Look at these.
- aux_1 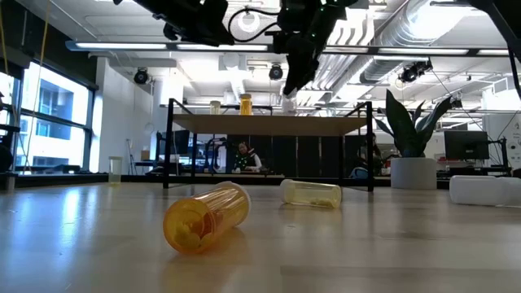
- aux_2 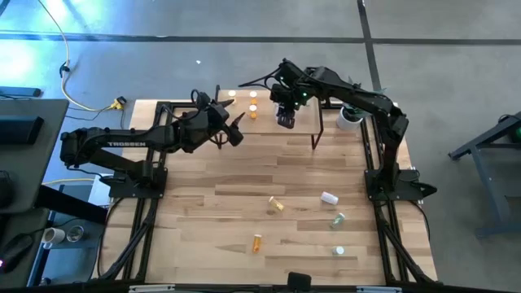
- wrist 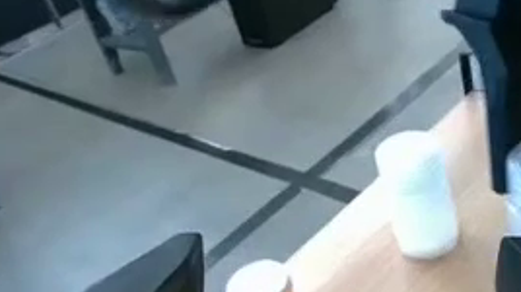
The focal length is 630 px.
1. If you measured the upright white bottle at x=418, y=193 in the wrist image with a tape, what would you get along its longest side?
Probably 67 mm.
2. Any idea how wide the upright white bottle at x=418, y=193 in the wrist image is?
About 32 mm.
